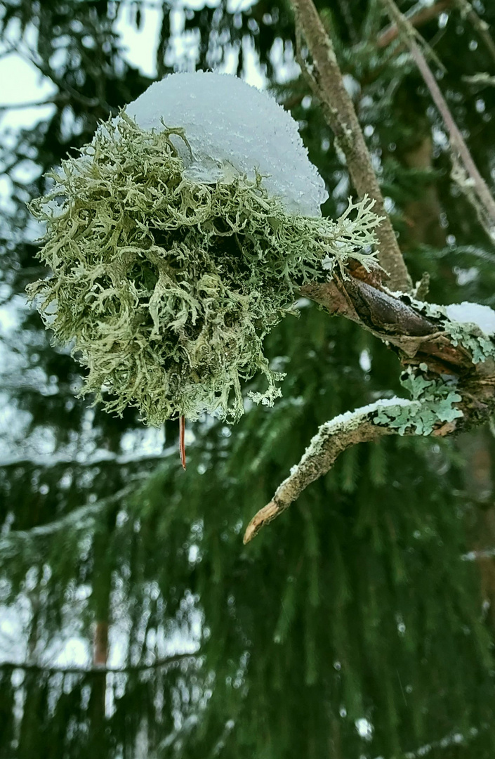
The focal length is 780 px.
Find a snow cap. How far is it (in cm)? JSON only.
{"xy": [234, 135], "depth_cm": 17.1}
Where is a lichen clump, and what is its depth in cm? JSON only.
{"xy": [173, 275], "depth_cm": 16.7}
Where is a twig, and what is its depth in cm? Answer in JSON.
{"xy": [319, 460], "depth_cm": 20.9}
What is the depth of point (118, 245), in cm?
16.7
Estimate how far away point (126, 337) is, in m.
0.169
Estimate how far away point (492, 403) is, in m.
0.213
